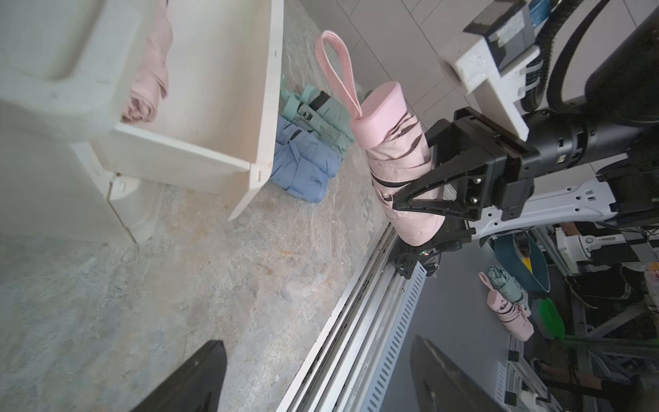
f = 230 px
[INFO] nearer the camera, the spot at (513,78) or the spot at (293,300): the spot at (513,78)
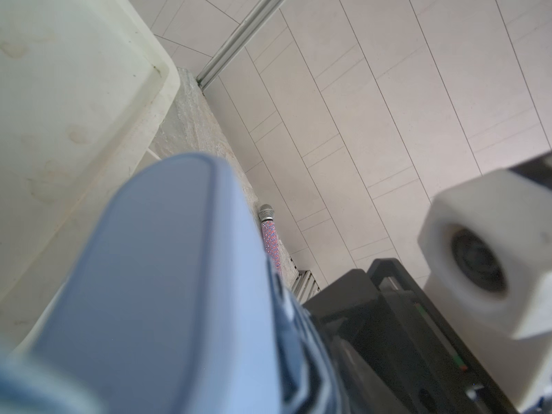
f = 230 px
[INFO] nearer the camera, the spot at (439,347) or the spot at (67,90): the spot at (439,347)
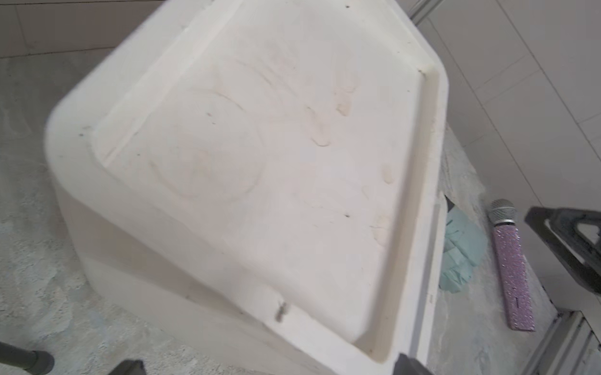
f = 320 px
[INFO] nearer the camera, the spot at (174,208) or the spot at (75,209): the spot at (75,209)
